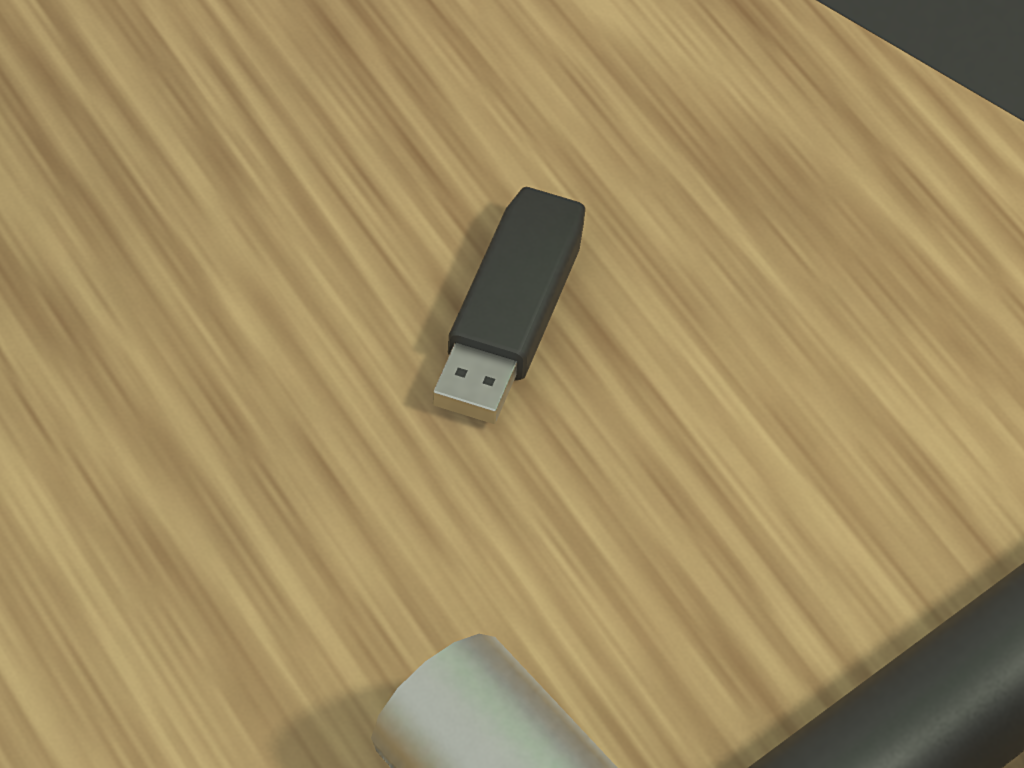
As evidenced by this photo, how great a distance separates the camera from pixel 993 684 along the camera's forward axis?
0.483 meters

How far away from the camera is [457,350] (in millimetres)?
540

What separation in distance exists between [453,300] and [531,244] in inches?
0.71

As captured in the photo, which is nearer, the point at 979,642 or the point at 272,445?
the point at 979,642

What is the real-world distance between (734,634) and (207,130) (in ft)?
0.483

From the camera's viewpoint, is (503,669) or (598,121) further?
(598,121)

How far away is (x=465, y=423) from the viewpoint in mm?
539

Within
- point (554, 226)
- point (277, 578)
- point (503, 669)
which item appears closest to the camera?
point (503, 669)

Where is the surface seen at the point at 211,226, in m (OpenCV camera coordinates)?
(-0.057, -0.030, 0.563)

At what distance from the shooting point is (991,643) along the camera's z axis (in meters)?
0.487

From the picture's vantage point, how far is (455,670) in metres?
0.478

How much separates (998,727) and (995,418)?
0.080 meters

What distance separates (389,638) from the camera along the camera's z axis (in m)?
0.512

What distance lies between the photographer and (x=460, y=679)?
1.564 feet

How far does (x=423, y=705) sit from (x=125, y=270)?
0.401 feet

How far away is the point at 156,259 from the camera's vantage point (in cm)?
55.7

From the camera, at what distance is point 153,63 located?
586 millimetres

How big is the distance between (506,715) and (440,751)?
0.039 ft

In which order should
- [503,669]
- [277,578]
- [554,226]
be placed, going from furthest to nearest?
[554,226] > [277,578] > [503,669]

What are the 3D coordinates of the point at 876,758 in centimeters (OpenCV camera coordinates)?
(5.8, 5.9, 47.3)

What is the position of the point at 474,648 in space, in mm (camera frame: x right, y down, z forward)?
(-6, 43, 482)

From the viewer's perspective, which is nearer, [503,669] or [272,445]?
[503,669]
